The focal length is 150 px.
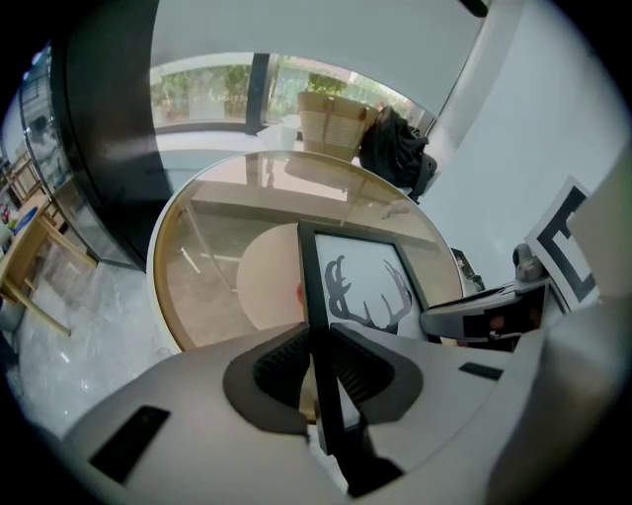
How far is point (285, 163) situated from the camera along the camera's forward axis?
39.5 cm

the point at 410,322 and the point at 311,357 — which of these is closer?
the point at 311,357

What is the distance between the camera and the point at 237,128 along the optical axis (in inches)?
22.65

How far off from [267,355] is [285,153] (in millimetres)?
465

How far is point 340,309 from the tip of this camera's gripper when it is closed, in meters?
0.021

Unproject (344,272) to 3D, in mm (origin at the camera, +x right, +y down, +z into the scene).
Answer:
(27, 21, 142)

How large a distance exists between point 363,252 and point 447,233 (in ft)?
3.747

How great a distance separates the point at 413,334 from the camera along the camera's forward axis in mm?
132

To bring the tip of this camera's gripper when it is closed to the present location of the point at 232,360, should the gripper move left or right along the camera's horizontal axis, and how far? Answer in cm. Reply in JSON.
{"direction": "left", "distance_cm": 4.7}

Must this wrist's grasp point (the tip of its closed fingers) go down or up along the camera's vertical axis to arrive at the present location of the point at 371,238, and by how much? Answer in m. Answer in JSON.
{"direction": "up", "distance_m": 0.069}

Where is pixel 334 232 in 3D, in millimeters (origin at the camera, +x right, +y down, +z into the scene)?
(19, -20, 157)

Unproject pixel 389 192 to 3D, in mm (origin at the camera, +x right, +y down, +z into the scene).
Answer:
(242, -194, 444)

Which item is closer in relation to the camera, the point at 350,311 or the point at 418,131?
the point at 350,311

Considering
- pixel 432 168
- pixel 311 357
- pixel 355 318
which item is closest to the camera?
pixel 311 357

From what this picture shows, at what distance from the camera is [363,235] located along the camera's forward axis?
17.1 centimetres

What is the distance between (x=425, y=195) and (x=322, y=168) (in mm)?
574

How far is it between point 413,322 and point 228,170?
42.9cm

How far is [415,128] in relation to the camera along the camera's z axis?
510mm

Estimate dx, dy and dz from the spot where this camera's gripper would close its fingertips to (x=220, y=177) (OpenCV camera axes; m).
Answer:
(-0.215, -0.216, 0.162)

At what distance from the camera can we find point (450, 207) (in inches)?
26.86

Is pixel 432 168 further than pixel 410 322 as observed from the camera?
Yes

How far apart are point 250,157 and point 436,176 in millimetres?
795

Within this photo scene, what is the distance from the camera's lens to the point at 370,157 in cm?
53.0

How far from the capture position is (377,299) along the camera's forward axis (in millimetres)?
137

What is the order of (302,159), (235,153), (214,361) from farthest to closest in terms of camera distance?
1. (235,153)
2. (302,159)
3. (214,361)

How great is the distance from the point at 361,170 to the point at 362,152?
0.655ft

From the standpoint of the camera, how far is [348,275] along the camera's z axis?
0.141 meters
